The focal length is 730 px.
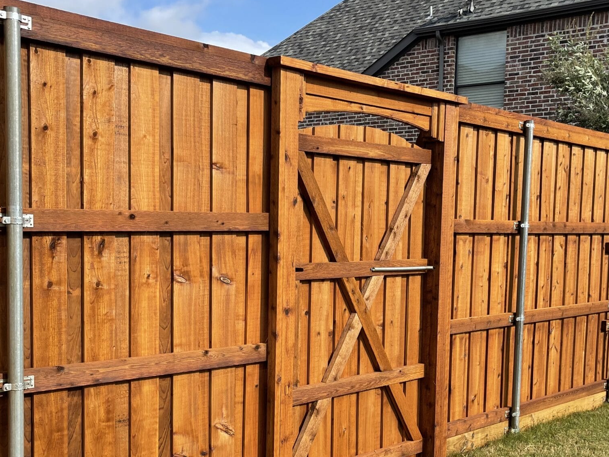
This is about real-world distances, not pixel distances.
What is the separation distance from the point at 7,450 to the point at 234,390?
1256 millimetres

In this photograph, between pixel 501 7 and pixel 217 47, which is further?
pixel 501 7

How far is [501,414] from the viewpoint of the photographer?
5980 mm

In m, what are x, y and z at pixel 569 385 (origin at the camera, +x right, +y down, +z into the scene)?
(2.55, 1.50, 6.83)

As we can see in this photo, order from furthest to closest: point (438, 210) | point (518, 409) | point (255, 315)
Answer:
point (518, 409)
point (438, 210)
point (255, 315)

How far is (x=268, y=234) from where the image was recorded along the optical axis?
4.10m

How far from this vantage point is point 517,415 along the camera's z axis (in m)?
6.07

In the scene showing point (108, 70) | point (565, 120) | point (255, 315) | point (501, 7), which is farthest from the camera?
point (501, 7)

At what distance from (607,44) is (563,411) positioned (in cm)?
926

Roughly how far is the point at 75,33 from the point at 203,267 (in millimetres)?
1260

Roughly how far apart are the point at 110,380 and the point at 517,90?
13117 mm

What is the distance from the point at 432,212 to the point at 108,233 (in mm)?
2539

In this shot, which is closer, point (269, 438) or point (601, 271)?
point (269, 438)

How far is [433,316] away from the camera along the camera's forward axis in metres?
5.16

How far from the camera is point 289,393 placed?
13.7 ft

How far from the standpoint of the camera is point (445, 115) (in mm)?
5163

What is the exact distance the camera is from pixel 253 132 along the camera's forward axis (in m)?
4.04

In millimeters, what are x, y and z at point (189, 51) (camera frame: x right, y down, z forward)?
(-570, -870, 3711)

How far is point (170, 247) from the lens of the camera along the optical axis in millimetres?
3664

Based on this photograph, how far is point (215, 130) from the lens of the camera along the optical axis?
384cm

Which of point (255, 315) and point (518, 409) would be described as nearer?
point (255, 315)

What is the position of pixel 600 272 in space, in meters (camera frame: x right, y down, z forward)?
(2.95, 0.44, 7.15)

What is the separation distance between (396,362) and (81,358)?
2378 mm
